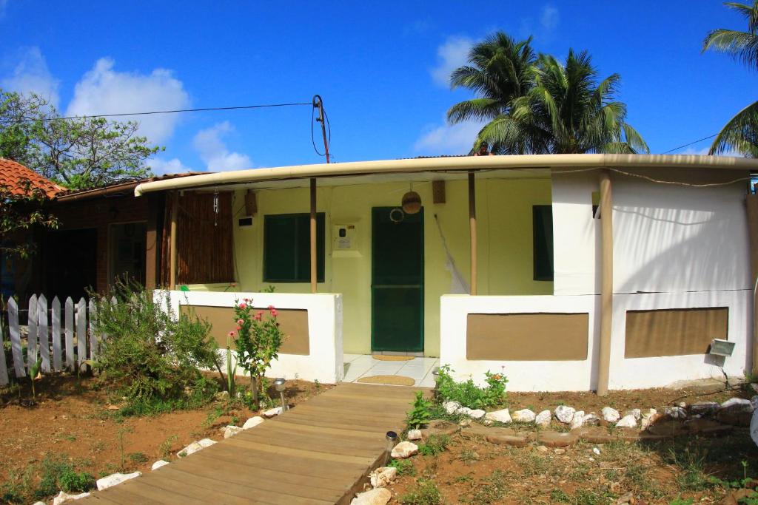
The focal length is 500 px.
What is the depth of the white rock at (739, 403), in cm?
449.2
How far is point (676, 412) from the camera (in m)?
4.61
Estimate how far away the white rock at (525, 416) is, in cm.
469.1
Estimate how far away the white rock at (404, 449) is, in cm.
402.0
